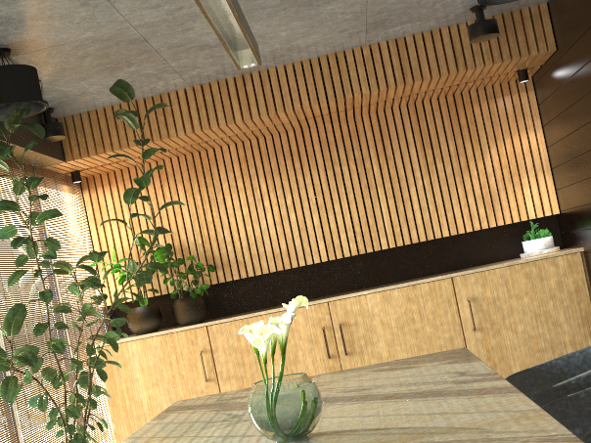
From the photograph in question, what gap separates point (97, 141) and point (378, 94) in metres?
2.74

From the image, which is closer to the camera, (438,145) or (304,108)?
(304,108)

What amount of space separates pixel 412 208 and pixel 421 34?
2009 mm

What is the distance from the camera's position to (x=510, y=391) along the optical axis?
3488 millimetres

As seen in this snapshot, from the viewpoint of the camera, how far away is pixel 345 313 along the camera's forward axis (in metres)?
8.53

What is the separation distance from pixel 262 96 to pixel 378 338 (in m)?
2.59

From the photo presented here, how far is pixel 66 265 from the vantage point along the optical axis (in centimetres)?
766

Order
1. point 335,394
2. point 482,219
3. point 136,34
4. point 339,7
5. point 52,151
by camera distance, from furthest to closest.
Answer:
point 482,219 > point 52,151 > point 339,7 > point 136,34 > point 335,394

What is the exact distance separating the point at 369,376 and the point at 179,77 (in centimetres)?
399

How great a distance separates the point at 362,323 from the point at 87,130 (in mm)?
3248

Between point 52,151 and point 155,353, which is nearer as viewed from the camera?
point 52,151

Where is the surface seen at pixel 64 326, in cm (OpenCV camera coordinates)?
(-180, 81, 665)

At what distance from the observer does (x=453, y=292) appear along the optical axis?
847 cm

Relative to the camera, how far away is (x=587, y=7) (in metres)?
6.91

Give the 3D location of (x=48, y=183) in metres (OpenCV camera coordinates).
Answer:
(-2.41, -0.37, 8.39)

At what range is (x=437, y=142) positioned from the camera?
9.15m

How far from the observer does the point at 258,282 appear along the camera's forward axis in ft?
30.9

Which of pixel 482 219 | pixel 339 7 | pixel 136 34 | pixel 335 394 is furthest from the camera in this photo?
pixel 482 219

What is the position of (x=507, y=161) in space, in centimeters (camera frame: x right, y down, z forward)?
(216, -60, 909)

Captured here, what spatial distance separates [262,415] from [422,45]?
5.50m

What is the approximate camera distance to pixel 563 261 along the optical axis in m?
8.41

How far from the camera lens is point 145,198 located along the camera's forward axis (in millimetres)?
6755

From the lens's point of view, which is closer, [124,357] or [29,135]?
[29,135]
